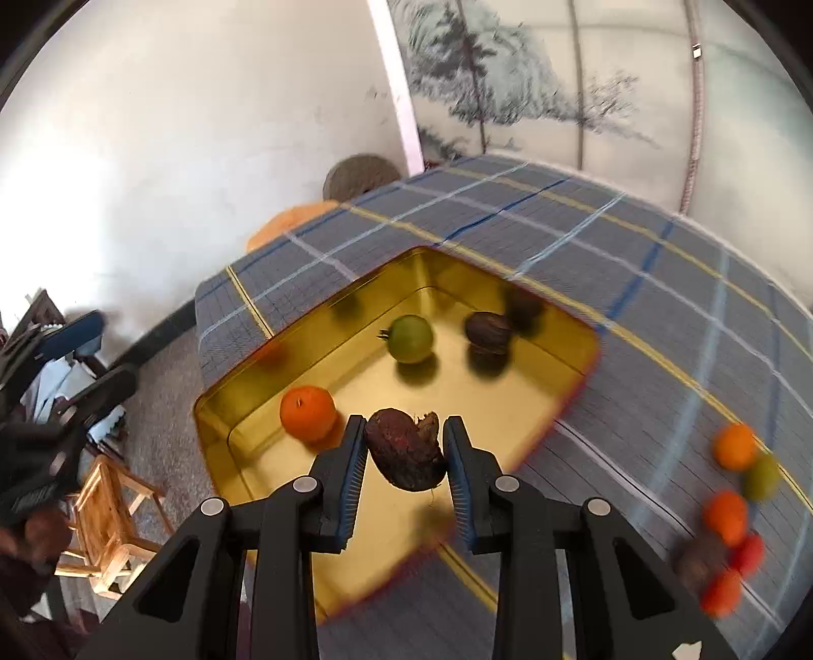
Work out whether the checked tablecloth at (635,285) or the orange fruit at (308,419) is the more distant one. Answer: The checked tablecloth is the farther one.
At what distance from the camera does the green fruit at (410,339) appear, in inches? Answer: Somewhere near 8.7 in.
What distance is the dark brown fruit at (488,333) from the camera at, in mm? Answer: Its depth is about 213 mm.
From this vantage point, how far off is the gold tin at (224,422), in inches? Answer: 8.5 in, roughly.
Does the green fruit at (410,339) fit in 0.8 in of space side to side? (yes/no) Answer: No
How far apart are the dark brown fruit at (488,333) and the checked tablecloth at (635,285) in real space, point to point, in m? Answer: Looks like 0.189 m.
